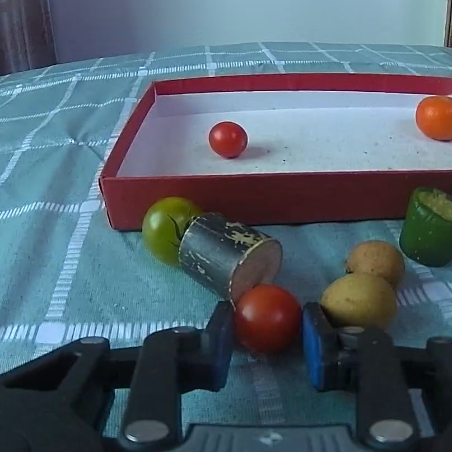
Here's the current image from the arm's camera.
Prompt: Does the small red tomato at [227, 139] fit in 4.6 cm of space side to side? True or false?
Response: True

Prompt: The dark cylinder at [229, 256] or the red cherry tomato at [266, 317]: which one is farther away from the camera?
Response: The dark cylinder

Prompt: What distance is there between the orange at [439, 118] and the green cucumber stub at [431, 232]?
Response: Around 16.1 cm

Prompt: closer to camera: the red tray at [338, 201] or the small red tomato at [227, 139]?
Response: The red tray

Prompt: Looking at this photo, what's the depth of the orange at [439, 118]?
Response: Around 31.7 cm

